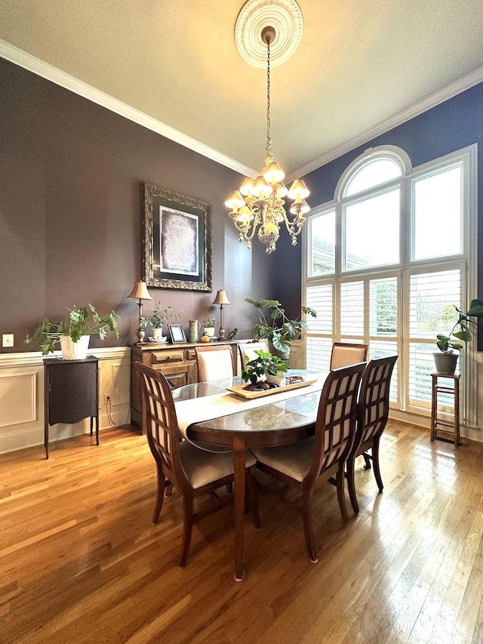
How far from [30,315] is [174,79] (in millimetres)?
2887

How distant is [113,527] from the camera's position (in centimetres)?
163

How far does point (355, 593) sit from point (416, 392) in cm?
257

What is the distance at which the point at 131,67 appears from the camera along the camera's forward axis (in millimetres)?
2684

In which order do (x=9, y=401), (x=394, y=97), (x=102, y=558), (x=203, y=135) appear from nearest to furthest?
(x=102, y=558)
(x=9, y=401)
(x=394, y=97)
(x=203, y=135)

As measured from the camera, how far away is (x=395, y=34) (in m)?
2.38

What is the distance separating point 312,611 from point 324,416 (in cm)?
82

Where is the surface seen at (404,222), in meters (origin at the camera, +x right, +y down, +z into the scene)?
(2.06, -1.26, 3.34)

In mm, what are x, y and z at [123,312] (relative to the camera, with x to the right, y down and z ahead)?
(-1448, -111, 3240)

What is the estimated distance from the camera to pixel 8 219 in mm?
2553

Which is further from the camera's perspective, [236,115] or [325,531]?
[236,115]

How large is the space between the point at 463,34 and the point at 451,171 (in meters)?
1.16

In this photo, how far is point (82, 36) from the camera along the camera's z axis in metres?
2.40

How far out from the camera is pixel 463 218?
2.91 m

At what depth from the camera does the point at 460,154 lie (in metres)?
2.92

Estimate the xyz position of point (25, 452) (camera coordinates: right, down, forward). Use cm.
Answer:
(-208, 126, 254)

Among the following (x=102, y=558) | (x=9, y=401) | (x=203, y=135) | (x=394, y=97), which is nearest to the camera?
(x=102, y=558)

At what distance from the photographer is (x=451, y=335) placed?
114 inches

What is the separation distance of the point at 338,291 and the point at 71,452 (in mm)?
3873

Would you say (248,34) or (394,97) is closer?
(248,34)

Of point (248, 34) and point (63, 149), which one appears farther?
point (63, 149)

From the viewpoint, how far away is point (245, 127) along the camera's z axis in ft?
11.6

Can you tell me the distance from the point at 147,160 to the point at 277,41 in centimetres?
191
